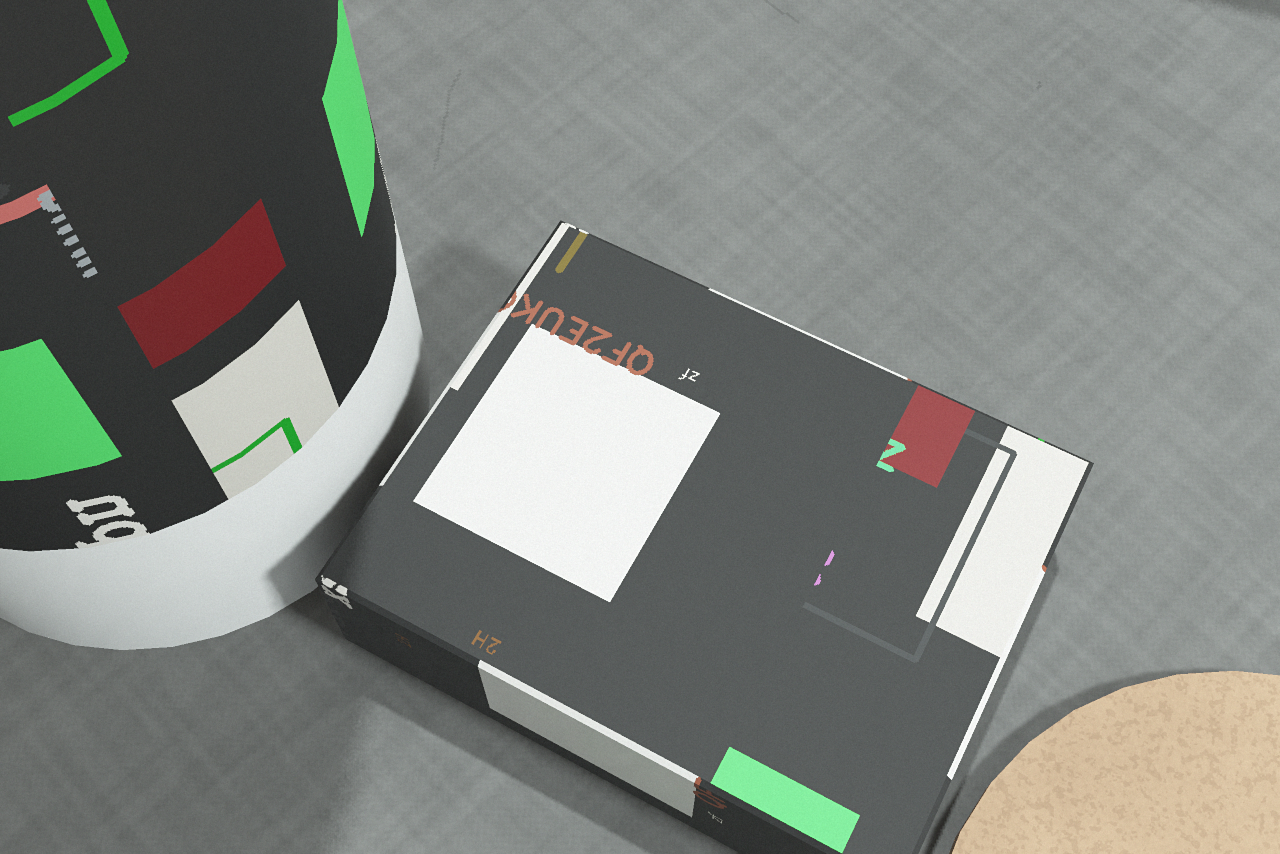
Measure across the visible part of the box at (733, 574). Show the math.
True span ~ 8.9 cm
Opposite edges: (417, 430), (990, 691)
Span in pixels = sqrt((990 - 417)**2 + (691 - 430)**2) = 630 px
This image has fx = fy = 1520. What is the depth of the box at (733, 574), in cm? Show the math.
Distance from the camera = focal length * true span / span in pixels = 1520 * 8.9 / 630 = 21.5 cm
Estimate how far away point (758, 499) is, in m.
0.217
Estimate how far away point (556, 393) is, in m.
0.225
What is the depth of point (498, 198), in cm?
27.4
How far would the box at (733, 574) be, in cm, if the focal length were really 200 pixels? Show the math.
Distance from the camera = focal length * true span / span in pixels = 200 * 8.9 / 630 = 2.8 cm
